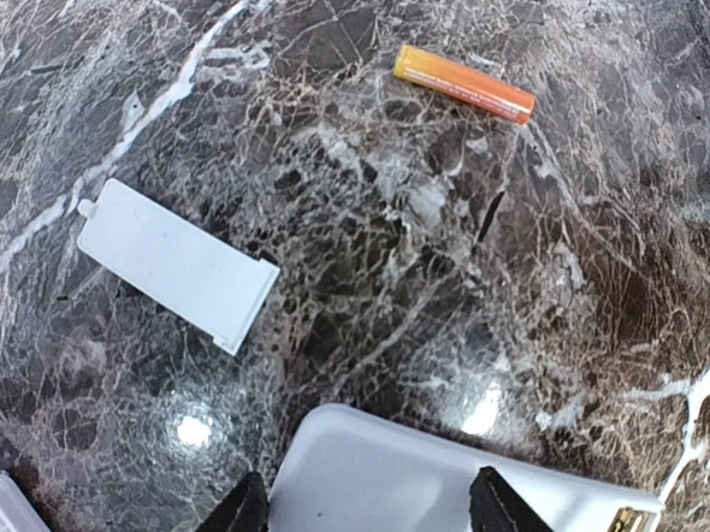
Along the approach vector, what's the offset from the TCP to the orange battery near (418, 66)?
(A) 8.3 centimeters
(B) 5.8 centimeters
(B)
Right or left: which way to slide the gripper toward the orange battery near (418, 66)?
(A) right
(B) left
(A)
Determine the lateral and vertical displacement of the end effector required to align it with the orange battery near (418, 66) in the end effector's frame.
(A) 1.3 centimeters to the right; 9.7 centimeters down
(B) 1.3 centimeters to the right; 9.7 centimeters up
(B)
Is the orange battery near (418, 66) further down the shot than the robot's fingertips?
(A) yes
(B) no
(B)
